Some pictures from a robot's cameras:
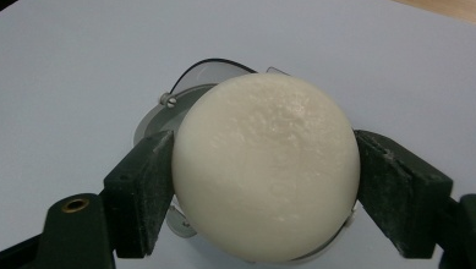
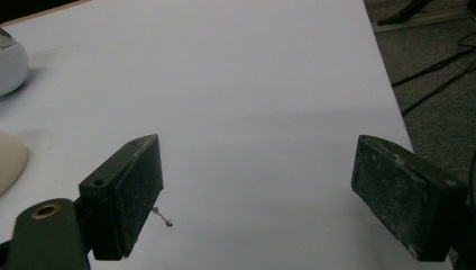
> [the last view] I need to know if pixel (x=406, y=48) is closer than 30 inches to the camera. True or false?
false
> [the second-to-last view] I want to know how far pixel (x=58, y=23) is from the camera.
It's about 12.2 inches away.
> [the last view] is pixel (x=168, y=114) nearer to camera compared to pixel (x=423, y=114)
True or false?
true
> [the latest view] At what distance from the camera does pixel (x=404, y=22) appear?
Somewhere near 45.2 inches.
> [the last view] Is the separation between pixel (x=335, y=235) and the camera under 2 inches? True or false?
false
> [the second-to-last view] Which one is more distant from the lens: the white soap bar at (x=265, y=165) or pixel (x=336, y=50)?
Pixel (x=336, y=50) is further.
